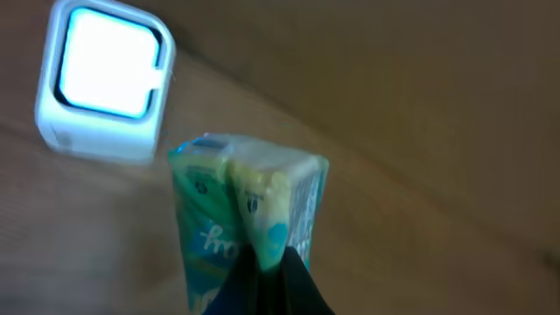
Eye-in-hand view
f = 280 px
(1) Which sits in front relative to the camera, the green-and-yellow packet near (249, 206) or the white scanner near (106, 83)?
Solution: That would be the green-and-yellow packet.
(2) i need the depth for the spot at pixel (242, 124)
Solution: 0.349 metres, roughly.
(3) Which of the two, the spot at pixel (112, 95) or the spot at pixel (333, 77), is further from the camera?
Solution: The spot at pixel (333, 77), by depth.
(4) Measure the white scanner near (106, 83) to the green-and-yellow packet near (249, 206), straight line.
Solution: My estimate is 0.210 metres.
